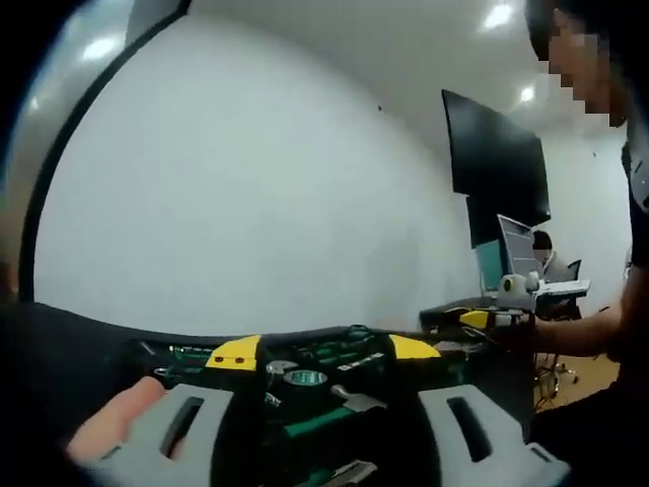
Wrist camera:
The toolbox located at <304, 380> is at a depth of 8.5 in.
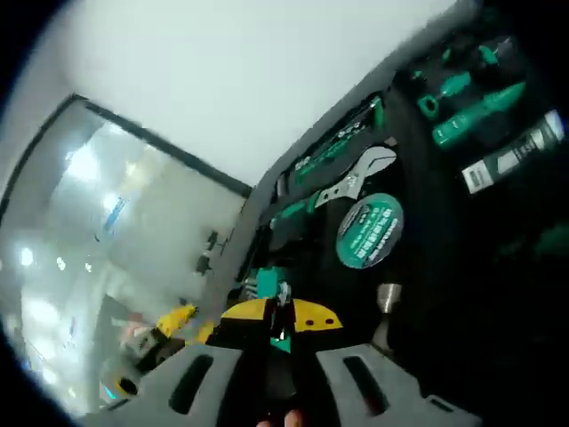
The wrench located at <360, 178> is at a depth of 5.7 in.
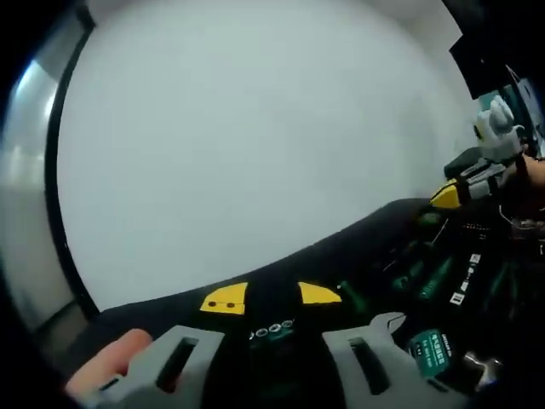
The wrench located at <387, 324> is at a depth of 4.9 in.
